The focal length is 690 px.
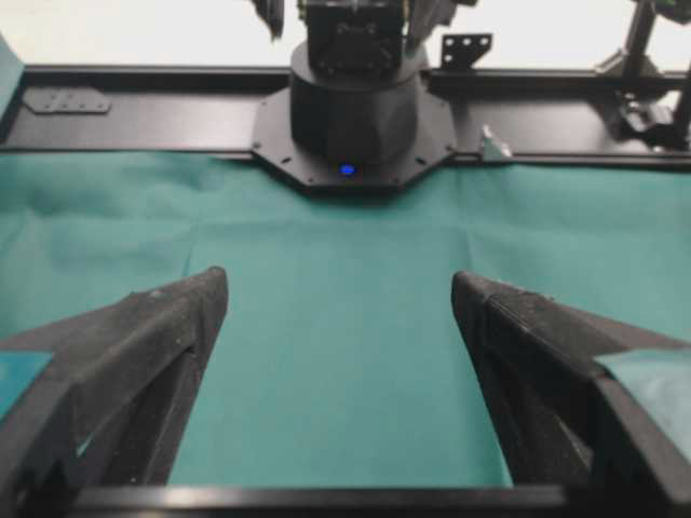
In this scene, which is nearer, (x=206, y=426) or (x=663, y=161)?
(x=206, y=426)

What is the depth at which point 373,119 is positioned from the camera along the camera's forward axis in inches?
23.99

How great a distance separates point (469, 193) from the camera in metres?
0.629

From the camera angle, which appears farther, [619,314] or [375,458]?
[619,314]

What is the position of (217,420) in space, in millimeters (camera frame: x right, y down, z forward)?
(-77, 110, 457)

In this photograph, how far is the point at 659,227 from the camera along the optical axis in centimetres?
59.9

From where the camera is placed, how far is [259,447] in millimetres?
442

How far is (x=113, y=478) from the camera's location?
12.3 cm

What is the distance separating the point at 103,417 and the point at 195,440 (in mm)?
367

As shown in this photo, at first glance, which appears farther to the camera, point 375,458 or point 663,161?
point 663,161

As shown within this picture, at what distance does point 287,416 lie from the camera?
1.509ft

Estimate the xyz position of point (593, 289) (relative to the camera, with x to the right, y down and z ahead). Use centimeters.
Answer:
(20.6, 2.8, 54.4)

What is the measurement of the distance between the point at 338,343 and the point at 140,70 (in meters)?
0.454

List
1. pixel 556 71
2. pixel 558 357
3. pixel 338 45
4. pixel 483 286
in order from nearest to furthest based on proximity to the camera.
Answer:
pixel 558 357
pixel 483 286
pixel 338 45
pixel 556 71

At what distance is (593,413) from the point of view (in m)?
0.097

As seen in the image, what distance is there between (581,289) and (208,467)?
1.035 feet

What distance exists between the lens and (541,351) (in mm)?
115

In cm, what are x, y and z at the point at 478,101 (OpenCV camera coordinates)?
(16.0, -16.9, 75.8)

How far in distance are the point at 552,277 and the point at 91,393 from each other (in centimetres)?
50.8

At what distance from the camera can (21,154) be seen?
2.176ft

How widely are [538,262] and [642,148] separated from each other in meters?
0.222

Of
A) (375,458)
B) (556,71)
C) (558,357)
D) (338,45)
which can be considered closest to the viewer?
(558,357)

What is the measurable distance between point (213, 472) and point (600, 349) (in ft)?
1.201
